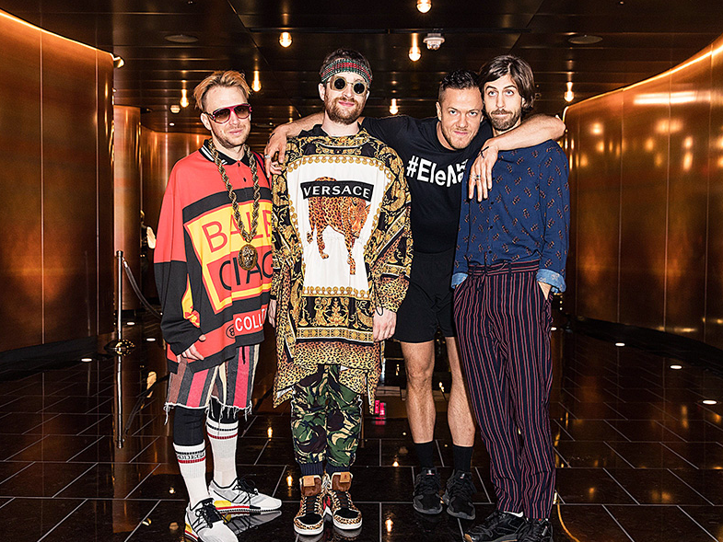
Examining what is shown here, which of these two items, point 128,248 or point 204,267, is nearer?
point 204,267

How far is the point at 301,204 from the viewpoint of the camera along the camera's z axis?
2.86m

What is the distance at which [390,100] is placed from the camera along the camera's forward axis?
11582 millimetres

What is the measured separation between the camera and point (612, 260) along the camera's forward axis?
10669mm

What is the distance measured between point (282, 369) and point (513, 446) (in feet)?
3.11

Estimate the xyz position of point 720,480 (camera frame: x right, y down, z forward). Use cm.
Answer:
(180, 105, 372)

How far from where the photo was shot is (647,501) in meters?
3.40

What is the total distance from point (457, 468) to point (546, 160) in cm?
145

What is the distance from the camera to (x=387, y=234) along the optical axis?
2.92 meters

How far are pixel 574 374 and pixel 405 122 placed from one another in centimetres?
440

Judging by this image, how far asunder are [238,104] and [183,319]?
85cm

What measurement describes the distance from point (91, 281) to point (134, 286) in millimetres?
1745

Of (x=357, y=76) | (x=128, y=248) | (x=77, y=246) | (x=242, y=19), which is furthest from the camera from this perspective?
(x=128, y=248)

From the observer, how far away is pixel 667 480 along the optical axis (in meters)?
3.70

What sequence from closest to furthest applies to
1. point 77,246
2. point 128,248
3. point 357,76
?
point 357,76 → point 77,246 → point 128,248

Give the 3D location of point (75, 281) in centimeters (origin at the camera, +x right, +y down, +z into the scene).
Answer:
(-320, 11, 834)

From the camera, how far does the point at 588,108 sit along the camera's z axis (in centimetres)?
1136

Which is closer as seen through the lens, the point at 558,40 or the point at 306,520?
the point at 306,520

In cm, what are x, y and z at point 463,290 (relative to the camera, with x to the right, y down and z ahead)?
(40, 8, 295)

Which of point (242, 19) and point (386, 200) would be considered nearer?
point (386, 200)

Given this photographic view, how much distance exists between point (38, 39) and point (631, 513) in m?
7.14

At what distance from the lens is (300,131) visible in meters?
3.04

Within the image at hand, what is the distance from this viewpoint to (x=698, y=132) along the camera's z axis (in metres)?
8.35
